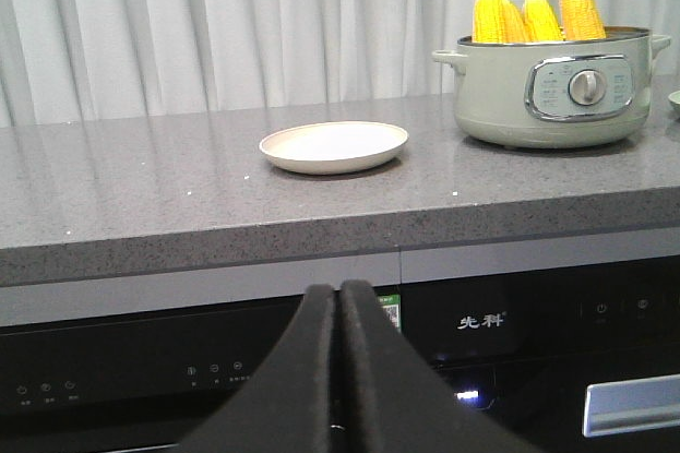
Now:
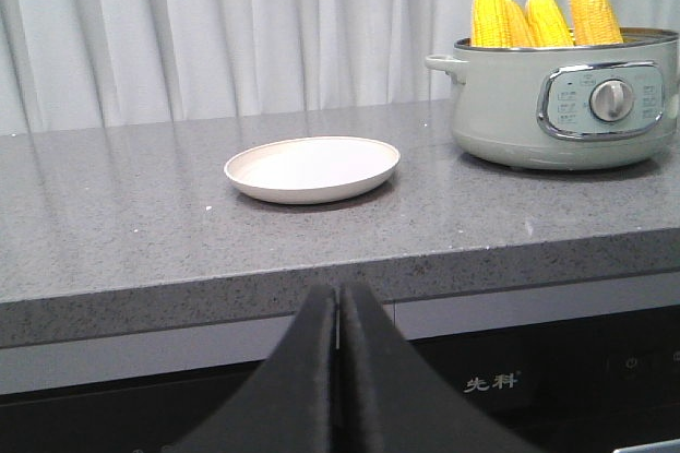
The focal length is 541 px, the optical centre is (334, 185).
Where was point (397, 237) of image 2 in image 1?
[403, 197]
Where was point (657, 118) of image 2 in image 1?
[627, 103]
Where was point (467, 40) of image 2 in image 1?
[469, 38]
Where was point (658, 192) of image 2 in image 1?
[626, 165]
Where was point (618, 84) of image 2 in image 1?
[592, 73]
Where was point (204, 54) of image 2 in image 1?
[237, 51]
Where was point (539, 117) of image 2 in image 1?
[526, 102]
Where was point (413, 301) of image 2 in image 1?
[415, 249]
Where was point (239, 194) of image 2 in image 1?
[272, 167]
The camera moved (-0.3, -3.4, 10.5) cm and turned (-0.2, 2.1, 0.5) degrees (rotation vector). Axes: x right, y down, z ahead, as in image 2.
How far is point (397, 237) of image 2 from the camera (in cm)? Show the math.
In image 1: (403, 197)
Lens distortion: small
Corrected for the turn = (403, 197) rotated by (0.2, -2.1, -0.5) degrees = (383, 195)
Shift in y = 195 - 237 = -42 px
Pixels from centre = 195 - 185 = 10 px
Depth = (focal length * move down - pixels from centre * move ahead) / shift = (541 * (-3.4) - 10 * 10.5) / (-42) = (-1839.4 - 105) / (-42) = -1944.4 / (-42) = 46.3 cm
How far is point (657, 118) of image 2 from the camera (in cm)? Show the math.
In image 1: (627, 103)
Lens distortion: small
Corrected for the turn = (627, 103) rotated by (0.2, -2.1, -0.5) degrees = (601, 100)
Shift in x = 601 - 657 = -56 px
Pixels from centre = 601 - 334 = 267 px
Depth = (focal length * move right - pixels from centre * move ahead) / shift = (541 * (-0.3) - 267 * 10.5) / (-56) = (-162.3 - 2803.5) / (-56) = -2965.8 / (-56) = 53.0 cm
